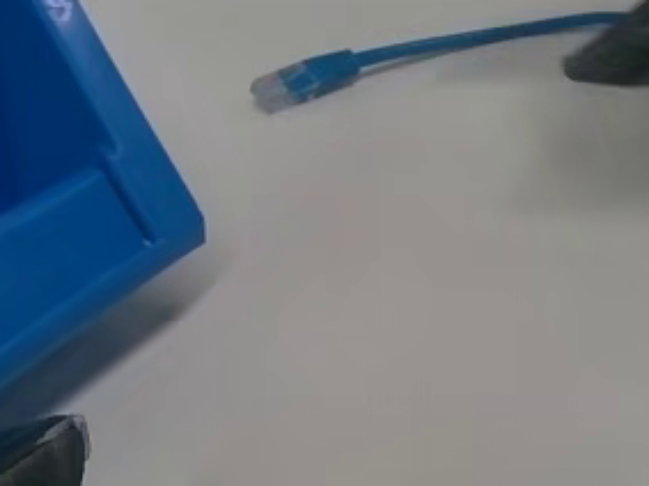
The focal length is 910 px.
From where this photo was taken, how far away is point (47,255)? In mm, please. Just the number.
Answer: 184
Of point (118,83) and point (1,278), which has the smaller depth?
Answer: point (1,278)
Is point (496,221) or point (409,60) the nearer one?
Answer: point (496,221)
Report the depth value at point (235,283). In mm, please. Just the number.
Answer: 241
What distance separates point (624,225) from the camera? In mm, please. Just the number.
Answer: 275
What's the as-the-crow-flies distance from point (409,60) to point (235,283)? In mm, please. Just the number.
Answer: 145
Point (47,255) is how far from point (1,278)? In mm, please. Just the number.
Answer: 11
